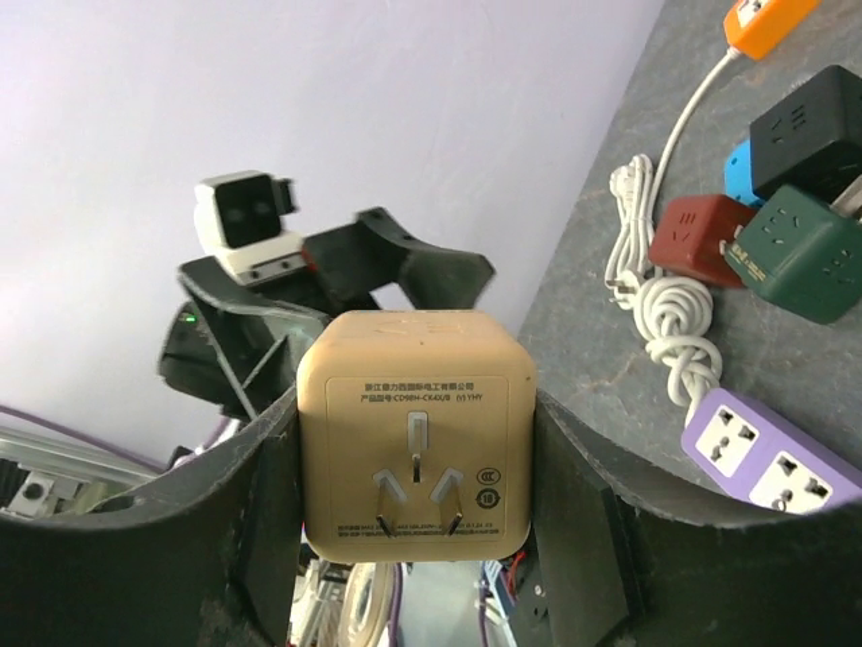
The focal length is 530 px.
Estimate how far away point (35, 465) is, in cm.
75.6
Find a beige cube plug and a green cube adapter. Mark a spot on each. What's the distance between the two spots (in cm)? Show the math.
Beige cube plug: pixel (418, 401), depth ≈ 12.0 cm
Green cube adapter: pixel (798, 255), depth ≈ 29.1 cm
Difference in the image plane ≈ 21.6 cm
Depth difference = 29.1 − 12.0 = 17.1 cm
Distance = √(difference in the image plane² + depth difference²) = √(21.6² + 17.1²) = 27.5 cm
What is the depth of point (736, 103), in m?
0.472
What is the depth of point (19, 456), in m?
0.747
